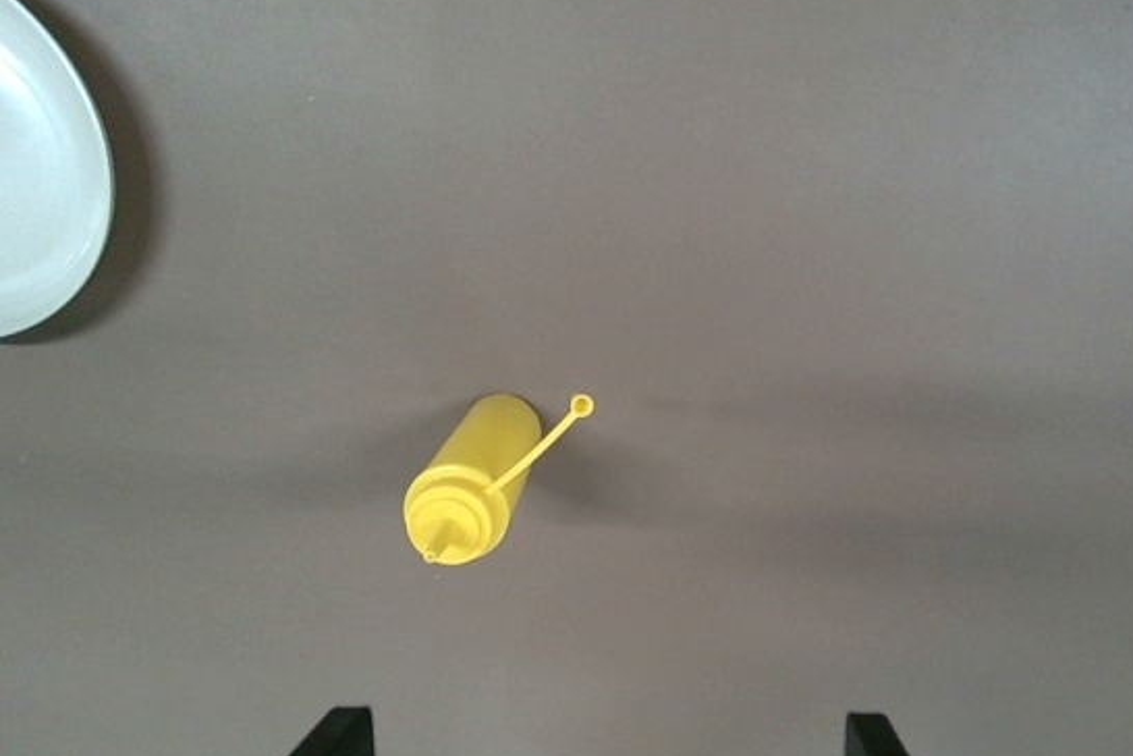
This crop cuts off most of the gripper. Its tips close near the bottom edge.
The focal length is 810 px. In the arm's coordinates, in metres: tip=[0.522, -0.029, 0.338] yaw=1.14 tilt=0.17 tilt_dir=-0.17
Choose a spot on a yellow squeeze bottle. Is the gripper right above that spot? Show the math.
Yellow squeeze bottle: at (463, 497)
Where the gripper would land: (622, 384)
Error right in the picture: about -0.069 m
Error up in the picture: about -0.020 m
Picture right, in the arm's axes = (cos(yaw), sin(yaw)) = (cos(1.14), sin(1.14)) = (0.418, 0.909)
Picture up, in the arm's axes = (-sin(yaw), cos(yaw)) = (-0.909, 0.418)
Move = error right * picture right + error up * picture up = -0.069 * (0.418, 0.909) + (-0.020) * (-0.909, 0.418) = (-0.011, -0.071) m
Target = tip + move = (0.522, -0.029) + (-0.011, -0.071) = (0.511, -0.100) m
Distance to move = sqrt((-0.011)^2 + (-0.071)^2) = 0.072 m
Lined up (within 0.02 m)? 0.072 >= 0.02, so no
